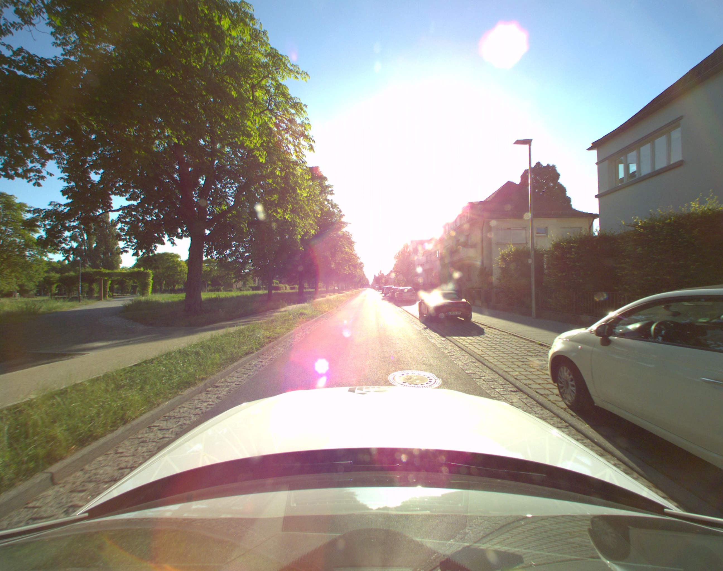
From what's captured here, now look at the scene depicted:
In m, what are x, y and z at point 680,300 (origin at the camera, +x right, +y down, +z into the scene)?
(2.59, 0.14, 2.23)

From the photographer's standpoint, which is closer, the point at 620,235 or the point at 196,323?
the point at 620,235

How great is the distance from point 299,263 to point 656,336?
85.0ft

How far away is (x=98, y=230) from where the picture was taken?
1185 centimetres

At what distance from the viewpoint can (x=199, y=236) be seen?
1294cm

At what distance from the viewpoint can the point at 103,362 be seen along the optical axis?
5653 millimetres

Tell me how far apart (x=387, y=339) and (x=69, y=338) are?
378 inches

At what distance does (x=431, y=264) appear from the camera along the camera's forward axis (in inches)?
1581

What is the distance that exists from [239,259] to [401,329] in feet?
52.8

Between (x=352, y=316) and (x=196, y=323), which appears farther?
(x=352, y=316)

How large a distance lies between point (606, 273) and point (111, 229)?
18.9 meters

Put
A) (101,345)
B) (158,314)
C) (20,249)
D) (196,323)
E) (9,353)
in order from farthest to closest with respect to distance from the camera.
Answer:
1. (20,249)
2. (158,314)
3. (196,323)
4. (101,345)
5. (9,353)

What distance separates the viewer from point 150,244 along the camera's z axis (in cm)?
1373

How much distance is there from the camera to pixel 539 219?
23738mm

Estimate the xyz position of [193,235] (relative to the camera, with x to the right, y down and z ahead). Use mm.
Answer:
(-7828, -2170, 12260)

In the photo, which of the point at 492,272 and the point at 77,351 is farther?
the point at 492,272

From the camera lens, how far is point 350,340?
7756mm

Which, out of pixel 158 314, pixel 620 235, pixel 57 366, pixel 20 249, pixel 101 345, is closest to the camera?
pixel 57 366

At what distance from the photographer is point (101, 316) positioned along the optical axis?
13.6 m

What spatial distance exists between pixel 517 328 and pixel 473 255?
685 inches

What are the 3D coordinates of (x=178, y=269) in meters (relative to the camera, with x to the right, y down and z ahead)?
(-34.72, -2.63, 49.85)

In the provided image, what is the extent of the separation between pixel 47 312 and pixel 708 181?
28.5m

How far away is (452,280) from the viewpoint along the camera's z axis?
2655cm
